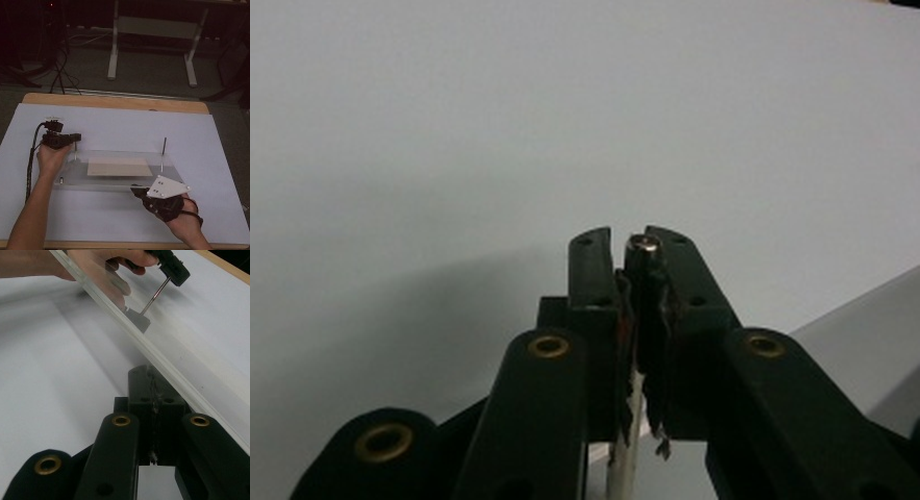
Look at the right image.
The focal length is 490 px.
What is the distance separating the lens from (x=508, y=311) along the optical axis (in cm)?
13.3

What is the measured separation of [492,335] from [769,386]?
3.21 inches

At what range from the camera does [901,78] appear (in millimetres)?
352

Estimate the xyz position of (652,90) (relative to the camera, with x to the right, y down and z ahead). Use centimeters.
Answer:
(2.9, -7.0, 21.3)

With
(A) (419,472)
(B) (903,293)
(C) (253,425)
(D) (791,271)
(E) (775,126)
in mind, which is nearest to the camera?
(A) (419,472)

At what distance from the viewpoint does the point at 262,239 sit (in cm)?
11.5

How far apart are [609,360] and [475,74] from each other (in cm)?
13.0

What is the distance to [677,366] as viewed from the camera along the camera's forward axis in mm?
78

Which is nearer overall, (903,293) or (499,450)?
(499,450)

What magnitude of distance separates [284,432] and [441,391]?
0.033 m

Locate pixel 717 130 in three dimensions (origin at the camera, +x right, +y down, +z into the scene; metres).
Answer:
(0.059, -0.054, 0.219)

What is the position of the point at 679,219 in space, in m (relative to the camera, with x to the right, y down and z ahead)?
(0.035, -0.011, 0.180)

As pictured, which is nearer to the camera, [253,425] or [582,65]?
[253,425]

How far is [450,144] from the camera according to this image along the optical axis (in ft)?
0.500

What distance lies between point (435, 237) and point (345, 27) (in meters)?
0.081

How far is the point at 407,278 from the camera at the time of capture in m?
0.126

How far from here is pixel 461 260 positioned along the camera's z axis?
0.443 feet

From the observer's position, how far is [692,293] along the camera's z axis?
0.264ft

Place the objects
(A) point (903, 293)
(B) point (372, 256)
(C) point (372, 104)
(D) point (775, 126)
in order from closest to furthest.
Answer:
(B) point (372, 256)
(C) point (372, 104)
(A) point (903, 293)
(D) point (775, 126)

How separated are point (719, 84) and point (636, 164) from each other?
0.286ft

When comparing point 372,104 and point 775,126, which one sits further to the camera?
point 775,126

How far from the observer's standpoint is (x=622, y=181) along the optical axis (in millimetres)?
177

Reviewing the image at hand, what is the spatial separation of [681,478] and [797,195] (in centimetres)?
15.1
